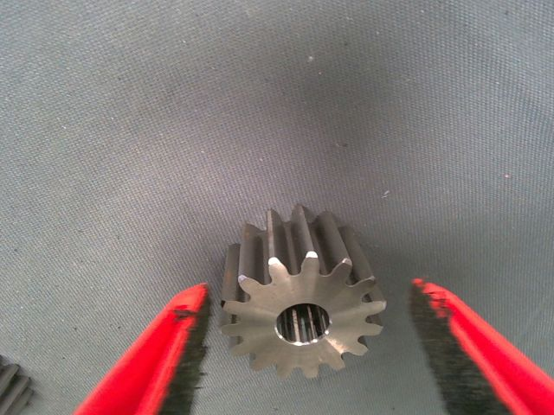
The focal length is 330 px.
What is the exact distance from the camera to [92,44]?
0.293ft

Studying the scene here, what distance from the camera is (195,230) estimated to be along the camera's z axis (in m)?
0.115

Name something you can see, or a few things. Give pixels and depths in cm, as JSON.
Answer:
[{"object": "darker steel larger gear", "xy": [302, 293], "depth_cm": 8.6}]

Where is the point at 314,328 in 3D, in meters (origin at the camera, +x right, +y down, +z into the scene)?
(0.009, 0.036, 0.096)

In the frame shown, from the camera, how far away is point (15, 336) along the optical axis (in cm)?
12.7

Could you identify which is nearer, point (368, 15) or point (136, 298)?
point (368, 15)

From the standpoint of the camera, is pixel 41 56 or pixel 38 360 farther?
pixel 38 360

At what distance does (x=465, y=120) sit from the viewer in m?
0.107

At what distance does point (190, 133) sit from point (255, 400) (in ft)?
0.408

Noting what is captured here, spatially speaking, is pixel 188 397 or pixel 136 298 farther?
pixel 136 298

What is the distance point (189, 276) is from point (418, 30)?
11.0 cm

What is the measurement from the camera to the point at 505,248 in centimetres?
12.9

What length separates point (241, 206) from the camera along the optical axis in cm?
11.3

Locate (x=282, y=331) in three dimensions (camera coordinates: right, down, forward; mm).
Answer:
(0, 37, 94)

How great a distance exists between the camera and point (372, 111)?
103 mm

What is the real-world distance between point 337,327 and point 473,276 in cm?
7.5

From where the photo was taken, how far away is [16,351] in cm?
13.0
